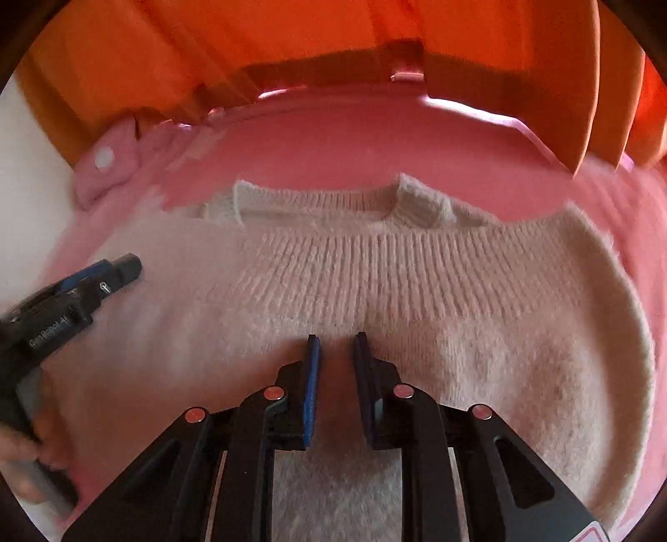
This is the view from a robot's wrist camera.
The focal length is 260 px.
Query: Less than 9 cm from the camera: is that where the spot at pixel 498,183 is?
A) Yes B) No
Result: B
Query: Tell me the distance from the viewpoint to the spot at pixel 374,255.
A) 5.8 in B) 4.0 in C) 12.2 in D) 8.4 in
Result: A
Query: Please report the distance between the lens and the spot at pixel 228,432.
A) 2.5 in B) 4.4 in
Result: A
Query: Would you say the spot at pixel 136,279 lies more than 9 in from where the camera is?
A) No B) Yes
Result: A
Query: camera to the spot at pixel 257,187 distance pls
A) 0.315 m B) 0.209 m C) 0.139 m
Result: B
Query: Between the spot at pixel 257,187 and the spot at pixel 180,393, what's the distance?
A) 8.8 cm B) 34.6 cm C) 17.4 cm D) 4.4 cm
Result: C
